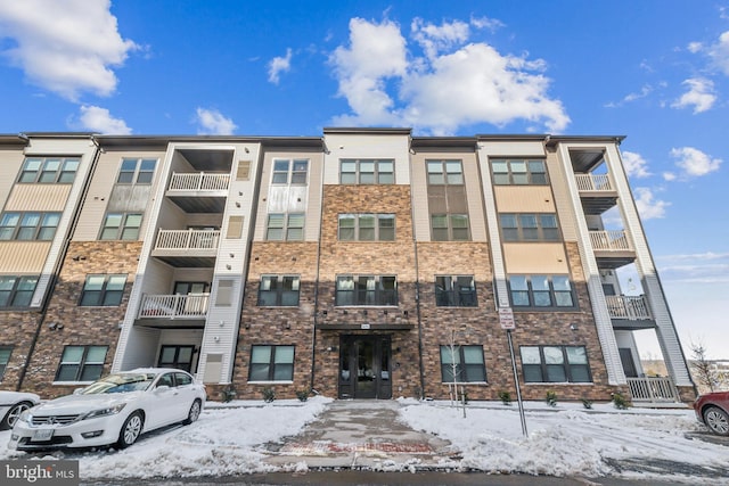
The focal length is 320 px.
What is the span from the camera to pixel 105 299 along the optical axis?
1527 centimetres

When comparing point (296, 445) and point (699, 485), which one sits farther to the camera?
point (296, 445)

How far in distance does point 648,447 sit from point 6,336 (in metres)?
23.5

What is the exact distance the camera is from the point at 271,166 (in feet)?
60.3

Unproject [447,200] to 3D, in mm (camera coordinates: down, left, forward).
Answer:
(-2337, -4580, 17500)

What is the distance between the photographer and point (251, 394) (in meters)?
14.0

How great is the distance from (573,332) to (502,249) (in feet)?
16.0

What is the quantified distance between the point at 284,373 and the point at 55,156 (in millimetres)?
17921

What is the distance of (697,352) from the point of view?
23531 millimetres

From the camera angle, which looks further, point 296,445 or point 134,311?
point 134,311

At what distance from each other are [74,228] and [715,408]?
1027 inches

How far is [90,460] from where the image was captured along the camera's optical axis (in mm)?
5473

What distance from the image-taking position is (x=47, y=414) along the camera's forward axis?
19.5 feet

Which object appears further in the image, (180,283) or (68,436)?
(180,283)

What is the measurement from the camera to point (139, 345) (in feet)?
48.9

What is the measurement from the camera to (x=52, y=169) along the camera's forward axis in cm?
1764

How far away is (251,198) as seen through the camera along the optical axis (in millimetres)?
17141

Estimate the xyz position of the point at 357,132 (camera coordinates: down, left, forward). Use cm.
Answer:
(-664, 44, 1895)

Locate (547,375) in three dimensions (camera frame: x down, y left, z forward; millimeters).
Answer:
(5967, -8257, 14250)

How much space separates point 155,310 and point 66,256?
559cm

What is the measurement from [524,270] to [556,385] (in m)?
5.29

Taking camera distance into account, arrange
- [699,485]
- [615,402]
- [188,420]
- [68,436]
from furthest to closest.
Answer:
[615,402] > [188,420] > [68,436] > [699,485]

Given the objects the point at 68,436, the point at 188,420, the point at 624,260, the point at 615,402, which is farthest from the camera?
the point at 624,260
